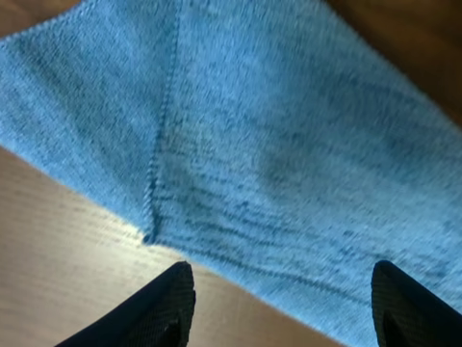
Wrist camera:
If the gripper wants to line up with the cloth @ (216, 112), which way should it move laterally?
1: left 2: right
1: left
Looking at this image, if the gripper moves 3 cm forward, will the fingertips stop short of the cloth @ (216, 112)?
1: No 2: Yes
2: Yes
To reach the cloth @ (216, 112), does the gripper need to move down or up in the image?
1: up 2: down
1: up
